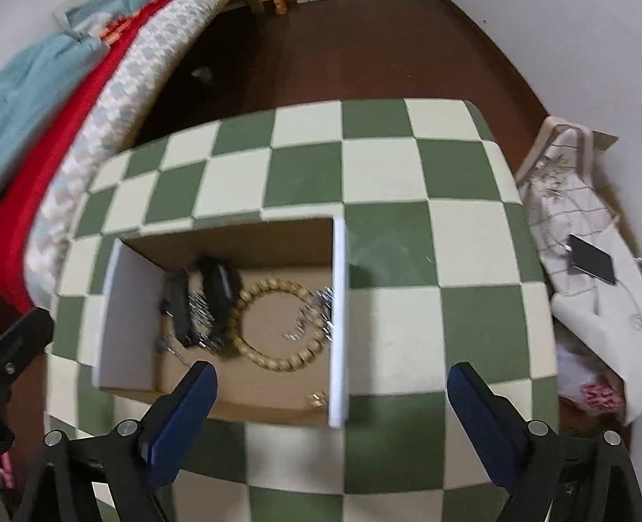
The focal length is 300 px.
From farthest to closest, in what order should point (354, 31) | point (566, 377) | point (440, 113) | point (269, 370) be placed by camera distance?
point (354, 31) > point (566, 377) > point (440, 113) > point (269, 370)

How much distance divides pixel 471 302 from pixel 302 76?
1.191m

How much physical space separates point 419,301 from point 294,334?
0.101 metres

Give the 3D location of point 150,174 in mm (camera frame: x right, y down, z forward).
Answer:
(-220, -114, 331)

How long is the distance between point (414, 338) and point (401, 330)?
1.2cm

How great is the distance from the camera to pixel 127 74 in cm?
49.9

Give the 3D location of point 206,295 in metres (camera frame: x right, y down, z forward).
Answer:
(-0.096, 0.027, 0.236)

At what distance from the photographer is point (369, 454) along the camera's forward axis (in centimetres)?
18.4

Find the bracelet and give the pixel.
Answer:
[281, 324]

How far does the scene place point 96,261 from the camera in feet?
0.970

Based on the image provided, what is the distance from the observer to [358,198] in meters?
0.266

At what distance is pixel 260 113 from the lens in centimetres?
33.5

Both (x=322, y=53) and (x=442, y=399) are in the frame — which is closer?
(x=442, y=399)

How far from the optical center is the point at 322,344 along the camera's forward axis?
0.722ft

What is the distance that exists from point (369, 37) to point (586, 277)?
1389 mm

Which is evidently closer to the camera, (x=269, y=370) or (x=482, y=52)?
(x=269, y=370)

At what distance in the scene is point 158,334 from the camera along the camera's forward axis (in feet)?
0.799

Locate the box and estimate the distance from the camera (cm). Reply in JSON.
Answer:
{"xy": [217, 242], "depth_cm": 20.9}

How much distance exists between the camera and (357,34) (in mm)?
1187
